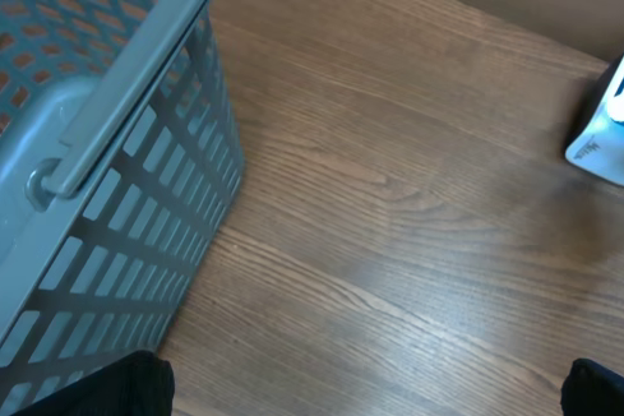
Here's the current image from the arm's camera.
The grey slatted basket at pixel 100,155, relative to the gripper: left side or right side?
left

The white barcode scanner at pixel 615,151, relative to the gripper: left side or right side?
right

How far does the arm still need to advance before the fingertips are even with the white barcode scanner at pixel 615,151? Answer in inches. Digits only.
14

What advance is still needed to bring the fingertips level with the grey slatted basket at pixel 100,155? Answer in inches. Digits only.
3

